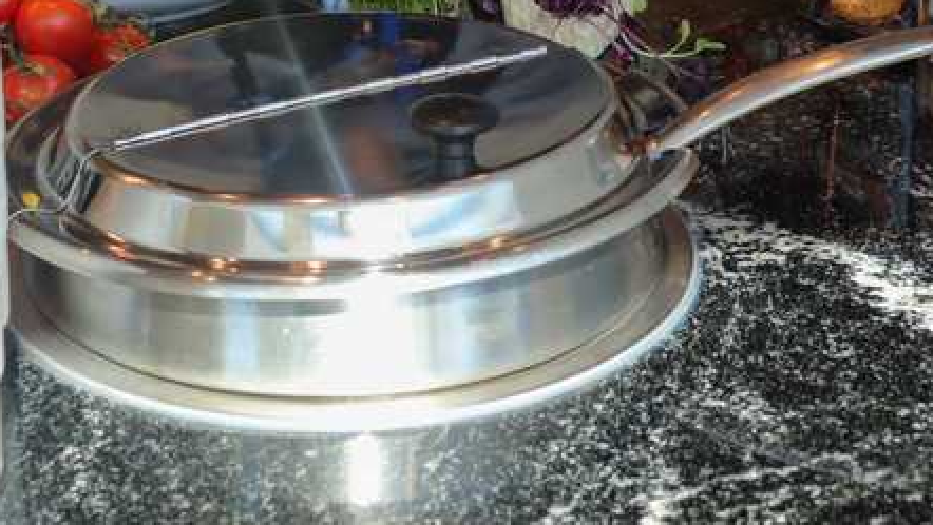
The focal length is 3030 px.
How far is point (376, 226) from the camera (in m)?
1.366
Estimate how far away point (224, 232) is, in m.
1.371
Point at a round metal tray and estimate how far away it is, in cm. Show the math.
Pixel: (397, 405)
Edges: (36, 361), (689, 310)
Apparent size = √((689 - 36)² + (361 - 310)²) = 655 px
True size ≈ 30.2 cm
Depth = focal length · true size / apparent size = 3030 · 30.2 / 655 = 139.7 cm
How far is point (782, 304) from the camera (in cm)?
147.7
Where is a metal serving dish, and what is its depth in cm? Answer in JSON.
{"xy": [364, 199], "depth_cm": 136.5}
